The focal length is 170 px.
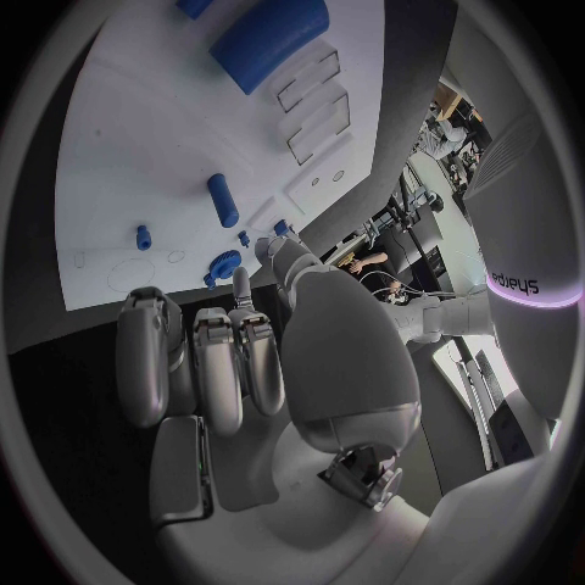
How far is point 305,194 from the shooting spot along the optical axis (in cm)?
24.2

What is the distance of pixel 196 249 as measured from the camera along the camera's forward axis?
0.660 ft

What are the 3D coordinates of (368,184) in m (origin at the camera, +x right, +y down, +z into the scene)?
(0.212, -0.227, 0.368)

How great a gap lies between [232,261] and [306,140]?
19.9cm

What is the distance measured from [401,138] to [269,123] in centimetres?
30.9

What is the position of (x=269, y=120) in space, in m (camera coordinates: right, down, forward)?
(-0.017, -0.121, 0.113)

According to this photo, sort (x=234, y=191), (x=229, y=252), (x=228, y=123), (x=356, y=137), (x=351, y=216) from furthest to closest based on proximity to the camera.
(x=351, y=216), (x=229, y=252), (x=356, y=137), (x=234, y=191), (x=228, y=123)

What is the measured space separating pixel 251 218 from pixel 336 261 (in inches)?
74.60

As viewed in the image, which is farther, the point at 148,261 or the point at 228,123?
the point at 148,261

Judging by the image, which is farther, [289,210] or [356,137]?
[289,210]

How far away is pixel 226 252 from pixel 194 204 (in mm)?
131

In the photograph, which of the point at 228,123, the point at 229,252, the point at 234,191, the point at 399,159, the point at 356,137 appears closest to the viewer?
the point at 228,123

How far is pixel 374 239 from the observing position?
156.1 cm

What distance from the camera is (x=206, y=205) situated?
143mm

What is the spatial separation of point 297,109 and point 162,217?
0.140 m

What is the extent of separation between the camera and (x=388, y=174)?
37.1 cm

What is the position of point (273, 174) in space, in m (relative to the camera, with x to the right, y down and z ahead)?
(-0.018, -0.113, 0.177)

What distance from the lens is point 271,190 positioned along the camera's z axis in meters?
0.200

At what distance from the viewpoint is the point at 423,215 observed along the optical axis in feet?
4.190

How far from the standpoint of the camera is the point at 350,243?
1.875 meters

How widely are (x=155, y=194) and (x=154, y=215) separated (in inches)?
0.77

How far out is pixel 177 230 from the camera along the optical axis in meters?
0.142

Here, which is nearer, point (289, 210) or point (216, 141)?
point (216, 141)
